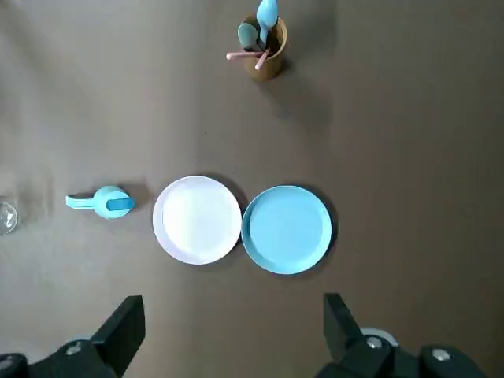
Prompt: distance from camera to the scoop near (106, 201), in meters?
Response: The depth is 0.578 meters.

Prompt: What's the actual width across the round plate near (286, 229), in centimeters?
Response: Looks like 18.9 centimeters.

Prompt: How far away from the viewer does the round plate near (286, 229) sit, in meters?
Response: Somewhere near 0.635 meters.

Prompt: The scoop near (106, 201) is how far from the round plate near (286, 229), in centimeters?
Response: 35.7 centimeters

